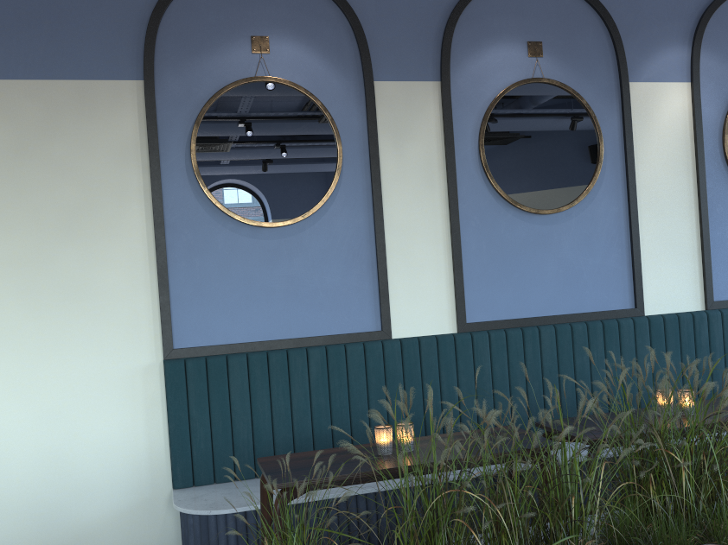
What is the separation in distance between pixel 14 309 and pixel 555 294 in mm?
3126

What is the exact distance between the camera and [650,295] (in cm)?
498

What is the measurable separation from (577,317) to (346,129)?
186 cm

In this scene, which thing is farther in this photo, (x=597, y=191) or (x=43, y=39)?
(x=597, y=191)

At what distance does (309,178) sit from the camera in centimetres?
443

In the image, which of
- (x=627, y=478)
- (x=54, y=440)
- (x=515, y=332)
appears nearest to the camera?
(x=627, y=478)

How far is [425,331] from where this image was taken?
4.59 metres

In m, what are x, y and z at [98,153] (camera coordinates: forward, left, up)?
(4.17, 1.42, 0.64)

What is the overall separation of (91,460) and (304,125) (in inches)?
86.0

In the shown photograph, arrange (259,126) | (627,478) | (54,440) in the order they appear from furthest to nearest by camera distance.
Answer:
1. (259,126)
2. (54,440)
3. (627,478)

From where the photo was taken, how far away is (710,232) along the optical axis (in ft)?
16.7

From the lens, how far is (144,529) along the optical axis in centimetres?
417

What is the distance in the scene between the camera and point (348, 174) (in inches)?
177

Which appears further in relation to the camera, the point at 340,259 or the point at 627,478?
the point at 340,259

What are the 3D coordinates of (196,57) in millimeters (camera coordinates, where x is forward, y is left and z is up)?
(4308, 927, 1194)

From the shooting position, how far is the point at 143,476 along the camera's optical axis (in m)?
4.17

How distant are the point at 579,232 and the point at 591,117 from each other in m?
0.75

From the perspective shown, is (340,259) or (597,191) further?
(597,191)

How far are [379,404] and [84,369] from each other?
5.35 feet

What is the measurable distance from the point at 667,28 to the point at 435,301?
95.7 inches

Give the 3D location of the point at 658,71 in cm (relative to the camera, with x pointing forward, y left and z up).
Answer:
(504, -194, 133)

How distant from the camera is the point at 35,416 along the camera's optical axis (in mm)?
4051

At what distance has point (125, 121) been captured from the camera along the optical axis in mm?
4205
